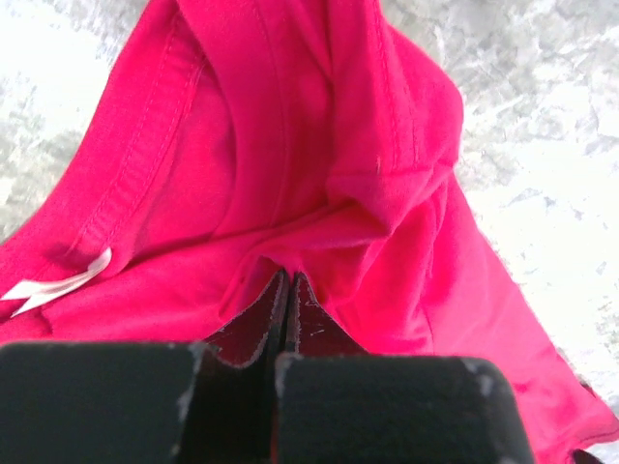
1. The point at 496,123 — depth?
roughly 16.4 cm
2. Judging by depth only, is the point at 286,213 nearer to the viewer than the point at 177,131? (yes/no)
no
3. Which of these is closer to the viewer: the point at 237,148 or the point at 409,49?
the point at 409,49
4. what is distance of the point at 232,83 to the camera
roughly 12.5 cm
5. If you measured straight from the point at 232,83 to the point at 496,123 with a ruler, what would you get?
roughly 11.4 cm
6. For this image, determine the depth of the point at 426,427.
roughly 3.0 cm
